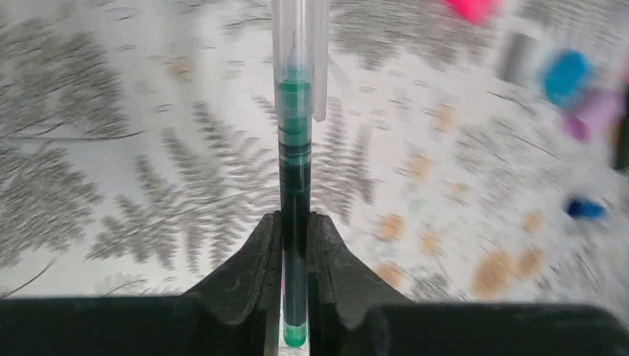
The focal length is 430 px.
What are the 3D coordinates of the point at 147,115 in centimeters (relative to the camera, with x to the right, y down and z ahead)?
(-7.7, -2.9, 19.6)

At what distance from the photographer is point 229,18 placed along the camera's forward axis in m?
0.20

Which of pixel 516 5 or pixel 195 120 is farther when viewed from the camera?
pixel 516 5

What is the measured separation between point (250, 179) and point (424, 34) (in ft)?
0.43

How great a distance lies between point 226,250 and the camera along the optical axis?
232 mm

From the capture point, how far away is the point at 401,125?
0.857 feet

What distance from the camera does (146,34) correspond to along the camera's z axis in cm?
18.6

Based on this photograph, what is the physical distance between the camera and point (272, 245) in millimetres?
110

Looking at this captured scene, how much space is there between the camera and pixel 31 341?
0.03 m

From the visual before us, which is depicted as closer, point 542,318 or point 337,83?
point 542,318

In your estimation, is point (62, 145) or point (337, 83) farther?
point (337, 83)

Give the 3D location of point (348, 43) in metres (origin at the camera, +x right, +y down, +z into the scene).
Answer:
(0.018, -0.072, 0.230)

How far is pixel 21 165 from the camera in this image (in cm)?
17.9

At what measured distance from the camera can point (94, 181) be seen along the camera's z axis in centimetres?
19.3

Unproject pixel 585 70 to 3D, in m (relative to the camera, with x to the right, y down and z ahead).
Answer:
(0.189, -0.075, 0.301)

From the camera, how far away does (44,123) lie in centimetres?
17.8

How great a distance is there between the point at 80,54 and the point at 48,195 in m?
0.06

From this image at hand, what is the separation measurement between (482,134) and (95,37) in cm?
23.7

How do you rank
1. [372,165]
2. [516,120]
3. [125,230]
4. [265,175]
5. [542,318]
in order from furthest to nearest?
[516,120] → [372,165] → [265,175] → [125,230] → [542,318]

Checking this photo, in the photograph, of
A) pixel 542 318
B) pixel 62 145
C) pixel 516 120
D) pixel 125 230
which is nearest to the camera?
pixel 542 318

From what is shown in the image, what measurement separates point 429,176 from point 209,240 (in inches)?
5.74

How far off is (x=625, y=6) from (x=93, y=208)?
385mm

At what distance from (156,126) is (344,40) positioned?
106 mm
